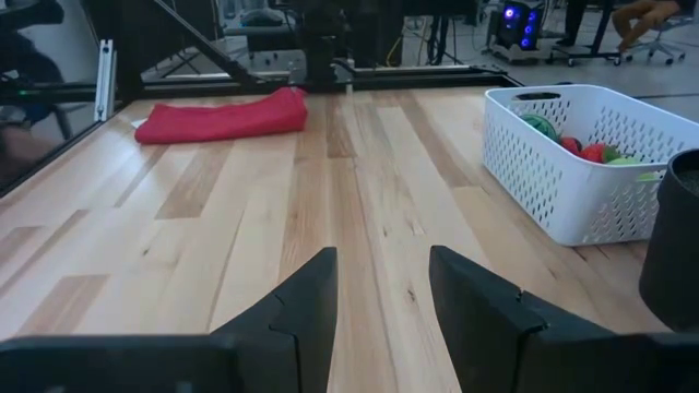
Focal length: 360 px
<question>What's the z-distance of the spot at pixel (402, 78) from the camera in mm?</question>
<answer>708 millimetres</answer>
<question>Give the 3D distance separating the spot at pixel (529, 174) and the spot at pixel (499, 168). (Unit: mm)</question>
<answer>56 millimetres</answer>
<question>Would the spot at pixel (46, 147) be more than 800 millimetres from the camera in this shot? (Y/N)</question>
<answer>N</answer>
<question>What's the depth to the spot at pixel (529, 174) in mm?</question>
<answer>342 millimetres</answer>
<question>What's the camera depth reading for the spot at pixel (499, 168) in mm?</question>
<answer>397 millimetres</answer>
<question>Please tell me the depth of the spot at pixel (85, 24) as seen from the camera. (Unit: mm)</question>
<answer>675 millimetres</answer>
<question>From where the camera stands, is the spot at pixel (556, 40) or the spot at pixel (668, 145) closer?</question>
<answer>the spot at pixel (668, 145)</answer>
